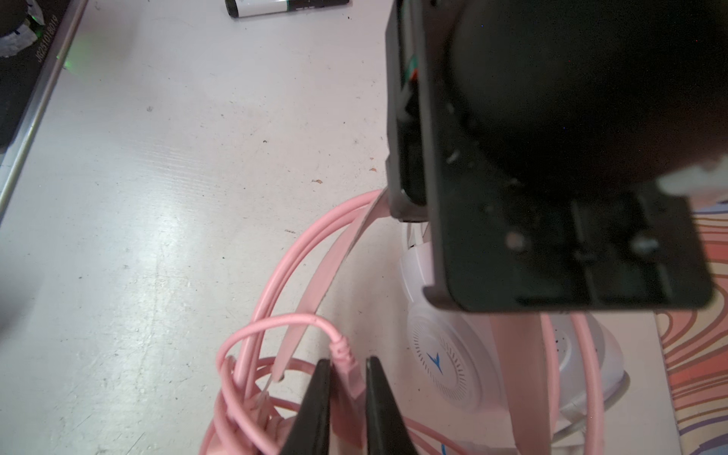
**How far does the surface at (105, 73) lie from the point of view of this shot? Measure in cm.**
~23.5 cm

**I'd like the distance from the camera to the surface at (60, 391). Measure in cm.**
~18.2 cm

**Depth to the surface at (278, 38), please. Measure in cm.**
~28.8 cm

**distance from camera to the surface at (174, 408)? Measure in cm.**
~19.6 cm

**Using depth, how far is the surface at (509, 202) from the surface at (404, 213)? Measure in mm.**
~31 mm

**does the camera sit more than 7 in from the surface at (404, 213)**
no

